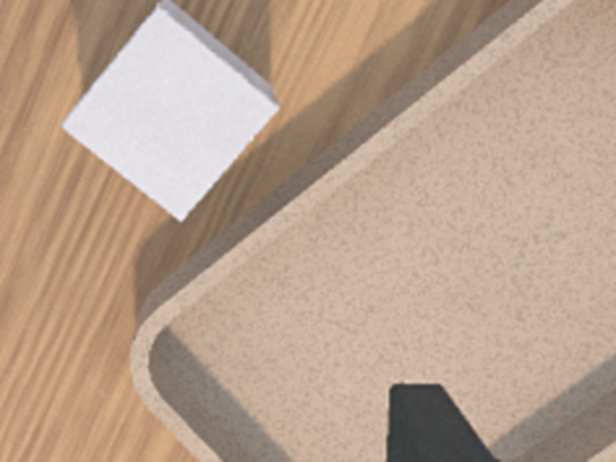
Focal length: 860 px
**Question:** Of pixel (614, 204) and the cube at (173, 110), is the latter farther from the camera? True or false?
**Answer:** False

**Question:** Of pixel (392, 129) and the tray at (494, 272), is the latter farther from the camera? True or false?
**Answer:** True

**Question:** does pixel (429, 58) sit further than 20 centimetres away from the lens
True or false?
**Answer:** True

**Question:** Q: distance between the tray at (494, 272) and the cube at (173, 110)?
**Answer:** About 17.5 centimetres

